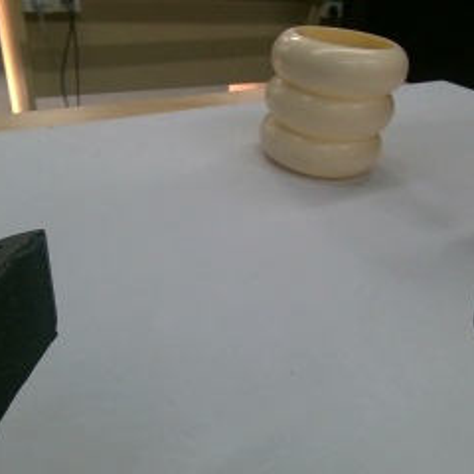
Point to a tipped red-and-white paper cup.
I can't tell, because I don't see any tipped red-and-white paper cup.
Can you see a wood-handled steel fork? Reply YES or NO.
NO.
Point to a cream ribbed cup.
(334, 97)
